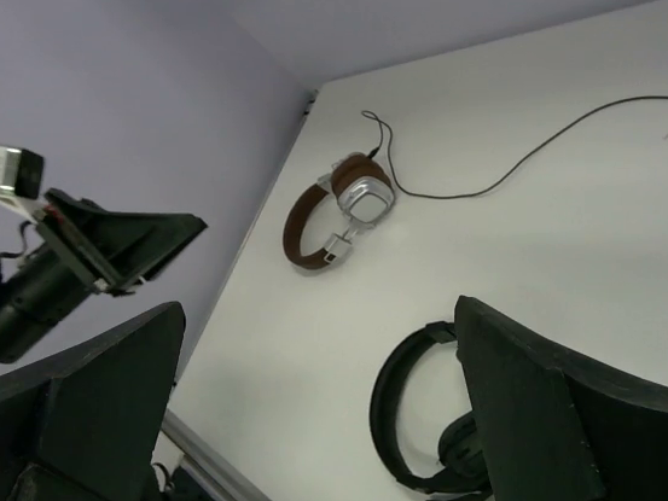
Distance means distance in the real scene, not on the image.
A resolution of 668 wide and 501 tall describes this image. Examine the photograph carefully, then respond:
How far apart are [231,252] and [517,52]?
24.23 inches

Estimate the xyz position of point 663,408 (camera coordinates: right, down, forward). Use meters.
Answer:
(0.045, 0.021, 0.064)

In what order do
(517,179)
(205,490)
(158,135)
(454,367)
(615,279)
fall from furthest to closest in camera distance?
(158,135) → (205,490) → (517,179) → (454,367) → (615,279)

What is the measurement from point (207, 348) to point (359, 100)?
512mm

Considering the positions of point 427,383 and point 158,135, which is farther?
point 158,135

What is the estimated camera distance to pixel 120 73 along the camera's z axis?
2.600 ft

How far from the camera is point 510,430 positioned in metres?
0.105

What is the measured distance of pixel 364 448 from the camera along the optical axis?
525 mm

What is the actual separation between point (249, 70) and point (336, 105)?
0.640 ft

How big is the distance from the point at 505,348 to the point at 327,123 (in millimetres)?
829

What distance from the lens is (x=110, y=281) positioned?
1.252 ft

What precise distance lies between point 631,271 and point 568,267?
0.180 ft

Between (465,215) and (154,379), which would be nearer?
(154,379)

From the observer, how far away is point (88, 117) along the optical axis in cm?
76.9

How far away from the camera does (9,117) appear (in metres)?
0.701

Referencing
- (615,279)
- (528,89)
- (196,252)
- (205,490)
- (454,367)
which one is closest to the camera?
(615,279)

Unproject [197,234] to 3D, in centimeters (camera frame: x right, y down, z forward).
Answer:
(-12.2, -1.4, 42.8)

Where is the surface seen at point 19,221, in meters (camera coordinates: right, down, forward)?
(-0.478, -0.044, 0.721)

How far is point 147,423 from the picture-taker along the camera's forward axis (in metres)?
0.121

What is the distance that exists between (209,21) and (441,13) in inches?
17.36

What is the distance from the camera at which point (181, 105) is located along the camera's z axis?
863 mm

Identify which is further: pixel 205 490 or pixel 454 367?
pixel 205 490

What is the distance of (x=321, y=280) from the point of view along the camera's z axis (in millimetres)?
698
